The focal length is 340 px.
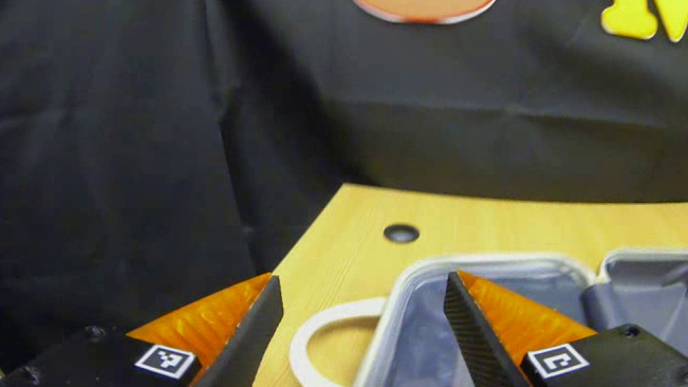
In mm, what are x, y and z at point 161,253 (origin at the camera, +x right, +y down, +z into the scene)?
(-344, 141, 569)

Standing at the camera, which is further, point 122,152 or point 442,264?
point 122,152

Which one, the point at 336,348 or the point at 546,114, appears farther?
the point at 546,114

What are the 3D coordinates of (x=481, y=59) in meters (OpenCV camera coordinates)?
(0.205, -0.222, 0.437)

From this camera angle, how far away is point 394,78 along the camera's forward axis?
0.489 meters

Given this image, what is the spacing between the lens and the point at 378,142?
552 mm

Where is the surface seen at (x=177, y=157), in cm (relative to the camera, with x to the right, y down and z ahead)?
(-29.5, -6.1, 54.3)

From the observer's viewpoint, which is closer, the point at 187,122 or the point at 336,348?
the point at 336,348

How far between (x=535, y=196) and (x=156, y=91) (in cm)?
67.7

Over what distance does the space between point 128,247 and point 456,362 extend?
21.97 inches

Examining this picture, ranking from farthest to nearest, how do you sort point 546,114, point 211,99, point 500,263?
point 211,99 > point 546,114 > point 500,263

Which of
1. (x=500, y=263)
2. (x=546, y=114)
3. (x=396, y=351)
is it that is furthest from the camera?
(x=546, y=114)

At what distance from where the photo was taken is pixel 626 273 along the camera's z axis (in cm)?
27.9

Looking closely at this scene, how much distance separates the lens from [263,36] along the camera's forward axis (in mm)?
502

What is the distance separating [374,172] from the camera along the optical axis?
0.584 meters

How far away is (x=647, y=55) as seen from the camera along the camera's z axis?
33.5cm

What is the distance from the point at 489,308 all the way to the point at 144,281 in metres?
0.644

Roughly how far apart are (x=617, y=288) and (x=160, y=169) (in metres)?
0.696

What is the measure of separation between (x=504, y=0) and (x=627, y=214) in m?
0.470

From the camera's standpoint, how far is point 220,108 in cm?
57.2

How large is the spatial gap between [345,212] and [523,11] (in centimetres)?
44.2

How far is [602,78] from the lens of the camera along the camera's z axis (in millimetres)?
387

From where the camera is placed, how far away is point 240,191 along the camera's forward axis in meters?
0.660
